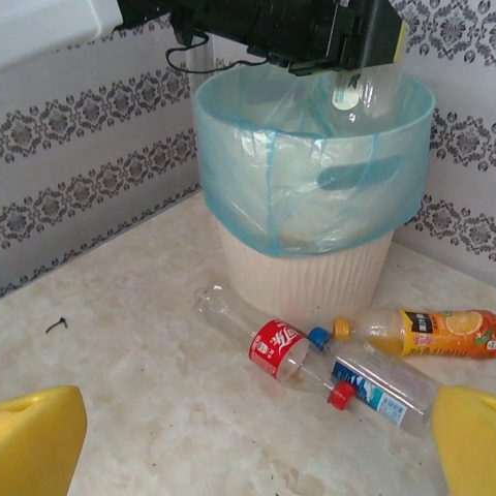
Q: Looking from the bottom of the picture upward, is the blue-labelled bottle located at column 380, row 383 seen earlier than the teal liner located at column 298, row 197?
A. no B. yes
A: B
Q: To put a marker next to the teal liner located at column 298, row 197 on the side farthest from the blue-labelled bottle located at column 380, row 383, should it go on the left or right of the teal liner located at column 298, row 197 in the photo?
A. right B. left
A: B
Q: If a cloth were dragged sideways across the view toward the left, which would be the final one it met, the teal liner located at column 298, row 197 or the blue-labelled bottle located at column 380, row 383?
A. the teal liner B. the blue-labelled bottle
A: A
Q: Scanning upward from the bottom edge of the image, which of the blue-labelled bottle located at column 380, row 383 or the teal liner located at column 298, row 197 do you hit first?
A. the teal liner B. the blue-labelled bottle
A: B
